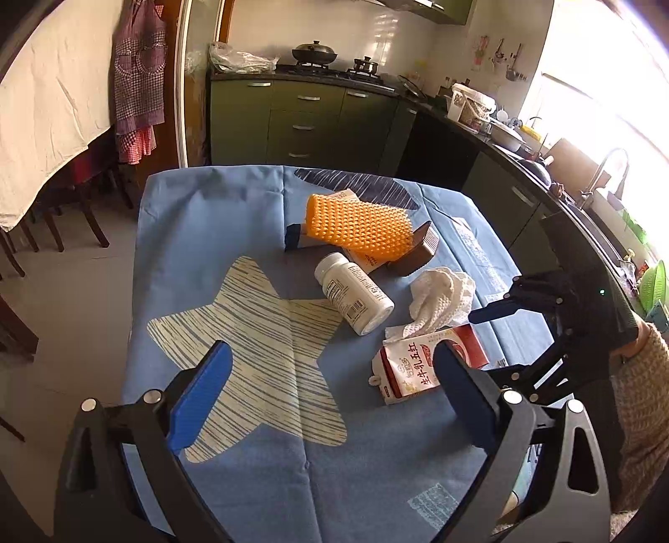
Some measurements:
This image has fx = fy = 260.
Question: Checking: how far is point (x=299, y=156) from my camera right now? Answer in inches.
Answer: 68.0 in

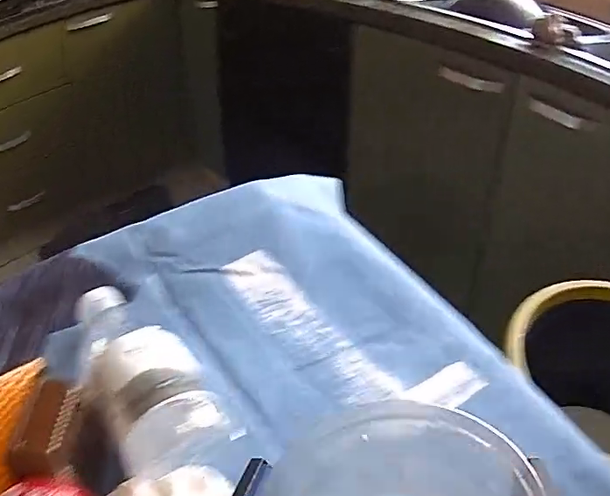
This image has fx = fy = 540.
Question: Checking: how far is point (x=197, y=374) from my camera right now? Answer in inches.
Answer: 11.7 in

